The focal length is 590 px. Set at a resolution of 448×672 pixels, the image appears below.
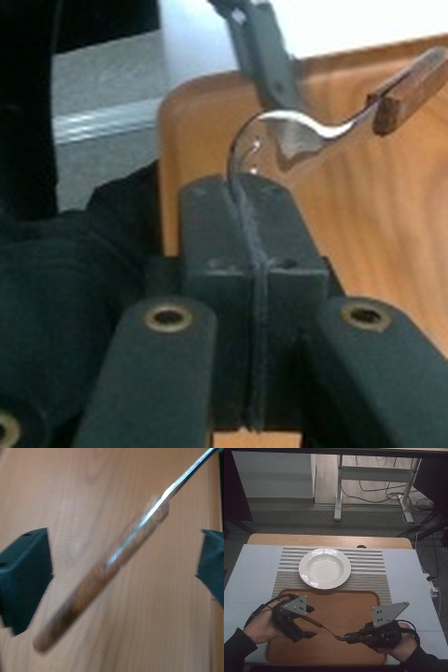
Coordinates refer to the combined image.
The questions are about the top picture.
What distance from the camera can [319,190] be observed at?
1.006 feet

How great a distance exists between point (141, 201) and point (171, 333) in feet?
0.986

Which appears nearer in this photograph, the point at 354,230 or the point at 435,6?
the point at 354,230

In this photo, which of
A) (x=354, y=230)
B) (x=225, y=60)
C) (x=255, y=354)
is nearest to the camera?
(x=255, y=354)

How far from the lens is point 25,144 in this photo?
0.544 meters

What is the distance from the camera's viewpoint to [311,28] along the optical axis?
0.408 meters

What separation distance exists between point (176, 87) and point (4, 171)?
26.5cm

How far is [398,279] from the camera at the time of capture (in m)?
0.267

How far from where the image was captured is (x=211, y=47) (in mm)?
405

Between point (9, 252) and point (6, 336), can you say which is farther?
point (9, 252)

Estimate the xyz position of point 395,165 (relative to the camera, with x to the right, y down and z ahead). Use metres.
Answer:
(0.088, -0.031, 0.311)

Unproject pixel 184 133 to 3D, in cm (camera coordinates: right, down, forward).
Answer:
(-2.4, -5.4, 34.7)

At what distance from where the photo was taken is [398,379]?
64 mm

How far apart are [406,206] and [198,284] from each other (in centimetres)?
23.1

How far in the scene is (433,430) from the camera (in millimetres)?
57

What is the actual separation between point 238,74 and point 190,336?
31.5 cm

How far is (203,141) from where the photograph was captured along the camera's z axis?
1.118 ft
